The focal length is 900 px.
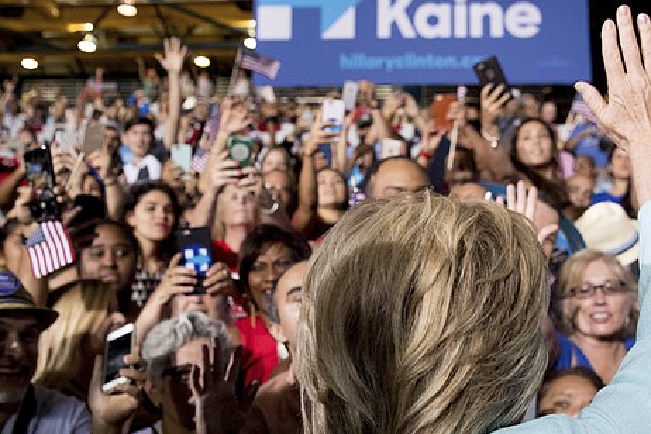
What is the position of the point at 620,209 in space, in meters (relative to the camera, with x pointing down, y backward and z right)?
(-0.04, -4.48, 1.50)

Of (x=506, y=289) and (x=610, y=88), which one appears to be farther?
(x=610, y=88)

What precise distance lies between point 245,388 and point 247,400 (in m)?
0.15

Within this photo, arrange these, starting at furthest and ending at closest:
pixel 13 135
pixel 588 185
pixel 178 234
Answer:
pixel 13 135 > pixel 588 185 > pixel 178 234

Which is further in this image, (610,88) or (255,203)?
(255,203)

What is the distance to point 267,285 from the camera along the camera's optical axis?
150 inches

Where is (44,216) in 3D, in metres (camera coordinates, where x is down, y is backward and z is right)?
(0.00, -3.96, -1.19)

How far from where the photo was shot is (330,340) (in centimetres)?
114

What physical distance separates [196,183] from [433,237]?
18.8ft

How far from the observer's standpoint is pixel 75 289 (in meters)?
3.71

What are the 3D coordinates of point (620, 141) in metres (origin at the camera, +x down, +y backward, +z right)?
(-0.12, -1.39, 0.46)

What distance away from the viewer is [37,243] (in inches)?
151

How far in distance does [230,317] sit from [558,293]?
55.0 inches

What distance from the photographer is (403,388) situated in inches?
42.9

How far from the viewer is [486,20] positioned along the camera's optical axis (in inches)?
279

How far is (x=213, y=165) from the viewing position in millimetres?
4628

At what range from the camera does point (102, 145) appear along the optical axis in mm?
5399

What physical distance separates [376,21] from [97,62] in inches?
857

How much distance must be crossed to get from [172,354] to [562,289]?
1445 mm

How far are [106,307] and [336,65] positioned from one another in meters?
3.91

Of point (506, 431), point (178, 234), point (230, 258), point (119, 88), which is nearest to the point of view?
point (506, 431)

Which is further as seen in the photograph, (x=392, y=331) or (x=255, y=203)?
(x=255, y=203)

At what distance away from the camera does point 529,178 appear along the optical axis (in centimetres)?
476
